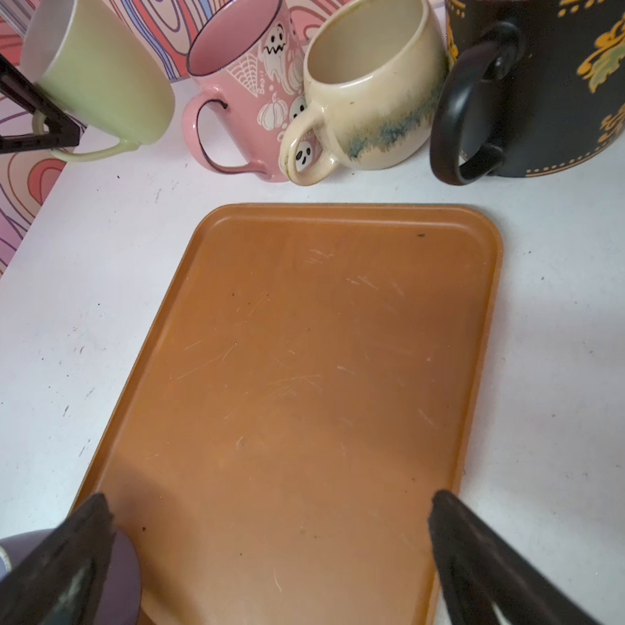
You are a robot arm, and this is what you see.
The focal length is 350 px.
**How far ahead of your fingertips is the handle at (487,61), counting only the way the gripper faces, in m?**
Roughly 0.134 metres.

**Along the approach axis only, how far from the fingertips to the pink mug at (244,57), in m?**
About 0.230 metres, forward only.

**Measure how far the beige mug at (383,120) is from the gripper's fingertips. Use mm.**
Roughly 236 millimetres.

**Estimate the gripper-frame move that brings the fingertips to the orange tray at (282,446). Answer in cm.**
The TCP reaches the orange tray at (282,446) after a tool-frame translation of 1.5 centimetres to the right, 9.8 centimetres down and 11.4 centimetres forward.

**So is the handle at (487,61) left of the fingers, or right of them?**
Pretty sure it's right.

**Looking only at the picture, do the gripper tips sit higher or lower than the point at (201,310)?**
The gripper tips are lower in the picture.

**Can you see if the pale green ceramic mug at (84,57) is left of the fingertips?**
Yes.

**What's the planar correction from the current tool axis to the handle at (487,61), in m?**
To line the gripper up with the handle at (487,61) in its own frame, it should move 0.108 metres to the right and 0.112 metres up.

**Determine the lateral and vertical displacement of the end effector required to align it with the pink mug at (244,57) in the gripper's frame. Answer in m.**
The alignment correction needed for the pink mug at (244,57) in the tool frame is 0.010 metres to the left and 0.126 metres up.

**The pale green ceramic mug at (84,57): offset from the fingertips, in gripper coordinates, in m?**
Move 0.120 metres to the left, 0.126 metres up and 0.228 metres forward.

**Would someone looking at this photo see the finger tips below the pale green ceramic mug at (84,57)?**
Yes.

